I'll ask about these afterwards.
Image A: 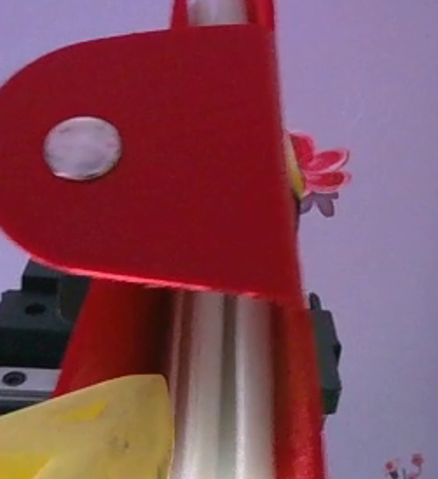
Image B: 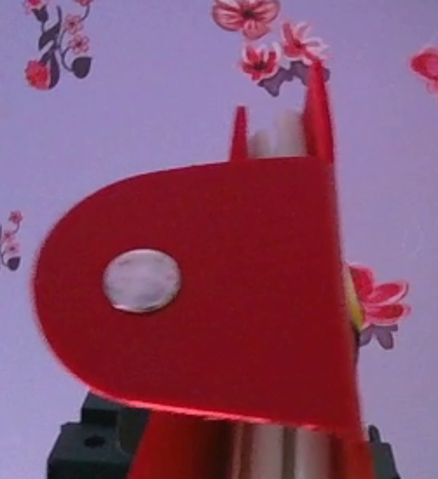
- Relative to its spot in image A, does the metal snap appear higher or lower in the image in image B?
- Lower
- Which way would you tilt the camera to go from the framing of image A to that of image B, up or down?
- Up
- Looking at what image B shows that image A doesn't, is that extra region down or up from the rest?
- Up
